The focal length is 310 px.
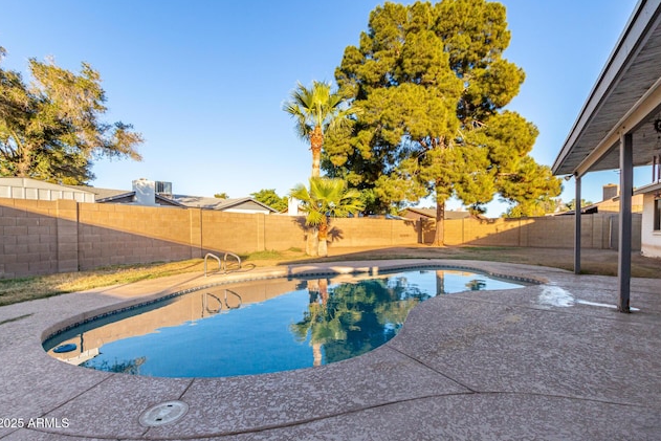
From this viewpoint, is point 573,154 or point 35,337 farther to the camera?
point 573,154

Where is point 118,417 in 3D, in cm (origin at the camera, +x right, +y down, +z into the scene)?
(-139, 129, 200)

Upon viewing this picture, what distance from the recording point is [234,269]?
9095mm

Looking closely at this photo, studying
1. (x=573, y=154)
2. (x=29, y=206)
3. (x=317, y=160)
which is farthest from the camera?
(x=317, y=160)

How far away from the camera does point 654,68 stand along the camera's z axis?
2.85m

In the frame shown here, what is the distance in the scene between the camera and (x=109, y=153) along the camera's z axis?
14974 millimetres

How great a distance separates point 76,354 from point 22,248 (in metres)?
5.31

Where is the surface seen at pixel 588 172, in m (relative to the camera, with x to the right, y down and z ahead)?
(5.96, -1.11, 7.06)

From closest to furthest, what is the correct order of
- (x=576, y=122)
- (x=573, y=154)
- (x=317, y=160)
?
(x=576, y=122) < (x=573, y=154) < (x=317, y=160)

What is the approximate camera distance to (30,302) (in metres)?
4.95

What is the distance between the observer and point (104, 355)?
370 centimetres

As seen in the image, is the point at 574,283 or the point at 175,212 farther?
the point at 175,212

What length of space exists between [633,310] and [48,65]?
60.1 feet

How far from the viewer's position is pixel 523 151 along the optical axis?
16126 millimetres

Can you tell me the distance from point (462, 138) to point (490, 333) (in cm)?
1545

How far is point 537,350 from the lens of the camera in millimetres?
3023

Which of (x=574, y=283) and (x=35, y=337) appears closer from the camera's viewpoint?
(x=35, y=337)

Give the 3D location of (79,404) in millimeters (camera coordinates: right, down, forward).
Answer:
(-1771, 1300, 2152)

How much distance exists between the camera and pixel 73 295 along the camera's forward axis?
541 centimetres

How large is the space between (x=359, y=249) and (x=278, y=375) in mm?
13402

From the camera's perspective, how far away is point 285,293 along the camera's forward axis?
7.06 metres

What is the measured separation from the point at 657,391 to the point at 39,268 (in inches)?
417

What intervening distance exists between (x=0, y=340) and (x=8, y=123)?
1306 centimetres
